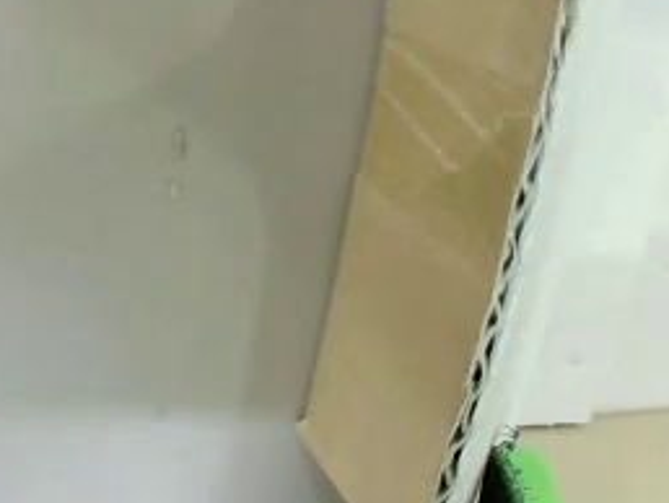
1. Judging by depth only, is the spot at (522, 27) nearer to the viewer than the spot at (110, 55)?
yes
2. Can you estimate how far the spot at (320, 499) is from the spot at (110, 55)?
Looks like 7.1 in.
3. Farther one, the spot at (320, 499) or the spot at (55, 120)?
The spot at (320, 499) is farther.
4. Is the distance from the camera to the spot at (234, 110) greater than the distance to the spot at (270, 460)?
no
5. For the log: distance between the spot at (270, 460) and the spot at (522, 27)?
roughly 7.2 in
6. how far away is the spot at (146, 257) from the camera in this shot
It's 11.1 in away.
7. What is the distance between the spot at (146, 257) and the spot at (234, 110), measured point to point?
I get 2.1 in.
